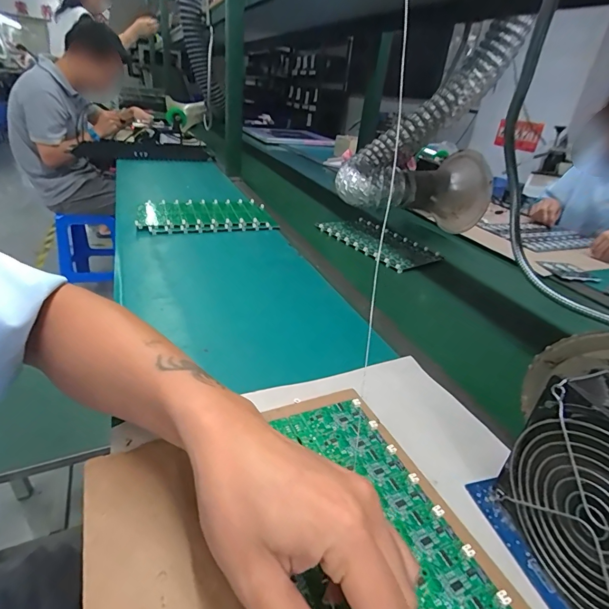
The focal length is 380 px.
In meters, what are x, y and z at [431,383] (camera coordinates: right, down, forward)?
(0.137, 0.085, 0.409)

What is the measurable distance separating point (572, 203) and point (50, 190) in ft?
6.363

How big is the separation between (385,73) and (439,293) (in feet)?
2.532

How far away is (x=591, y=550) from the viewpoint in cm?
21.9

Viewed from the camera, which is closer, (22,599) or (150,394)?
(150,394)

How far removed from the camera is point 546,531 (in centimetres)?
24.7

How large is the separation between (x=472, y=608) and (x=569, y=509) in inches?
3.26

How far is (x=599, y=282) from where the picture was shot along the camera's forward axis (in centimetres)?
70.3

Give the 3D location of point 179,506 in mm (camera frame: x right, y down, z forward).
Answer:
(-87, 141, 266)

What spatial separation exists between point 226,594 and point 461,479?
0.641 feet

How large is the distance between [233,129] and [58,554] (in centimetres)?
100.0

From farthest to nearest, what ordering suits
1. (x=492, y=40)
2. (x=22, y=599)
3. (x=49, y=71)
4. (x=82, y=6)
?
(x=82, y=6) > (x=49, y=71) > (x=492, y=40) > (x=22, y=599)

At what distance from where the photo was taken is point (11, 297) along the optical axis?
0.269 metres

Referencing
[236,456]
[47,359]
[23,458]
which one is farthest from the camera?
[23,458]

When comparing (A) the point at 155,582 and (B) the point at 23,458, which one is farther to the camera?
(B) the point at 23,458

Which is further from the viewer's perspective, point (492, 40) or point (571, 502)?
point (492, 40)

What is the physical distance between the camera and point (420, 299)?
0.685 meters

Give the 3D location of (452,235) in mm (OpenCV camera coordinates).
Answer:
(344, -160, 884)

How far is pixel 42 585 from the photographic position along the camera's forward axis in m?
0.387

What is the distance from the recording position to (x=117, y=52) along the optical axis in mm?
1525

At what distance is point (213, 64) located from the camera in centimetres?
138.5

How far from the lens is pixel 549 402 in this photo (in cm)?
24.3

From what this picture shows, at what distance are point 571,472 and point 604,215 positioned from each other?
104.0cm
